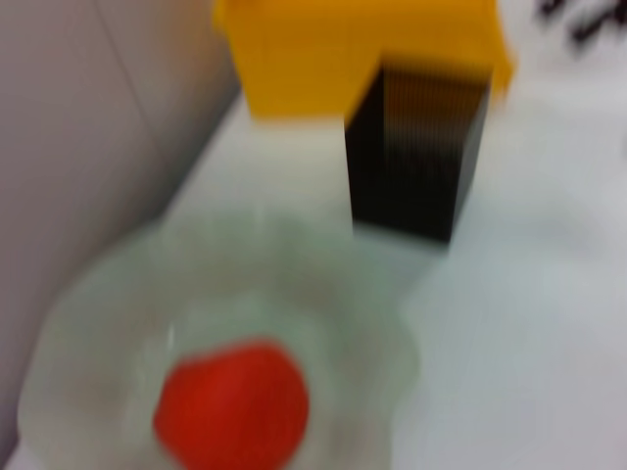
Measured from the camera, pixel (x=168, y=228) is 15 inches away.
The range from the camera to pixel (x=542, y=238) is 16 inches.
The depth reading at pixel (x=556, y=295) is 15 inches.
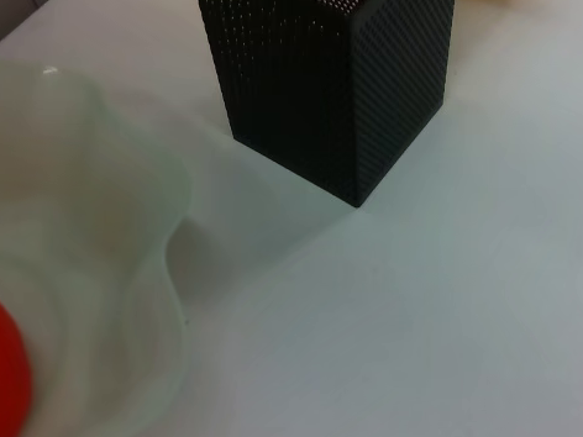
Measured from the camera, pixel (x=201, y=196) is 13 inches away.
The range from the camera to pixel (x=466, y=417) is 11 inches.
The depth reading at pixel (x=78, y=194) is 12 inches.
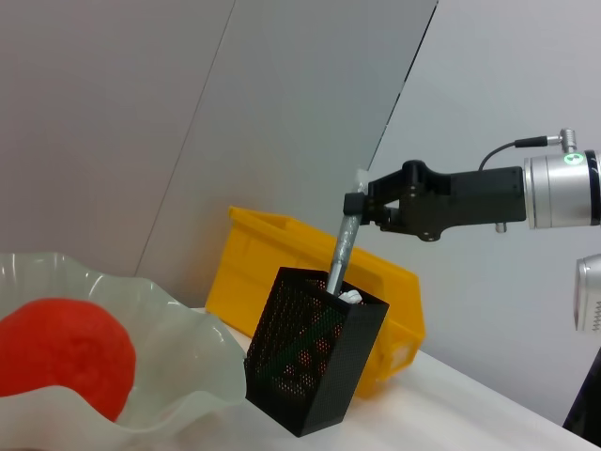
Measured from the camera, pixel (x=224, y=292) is 24 inches away.
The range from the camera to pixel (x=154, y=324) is 17 inches.
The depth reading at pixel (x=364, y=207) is 19 inches.
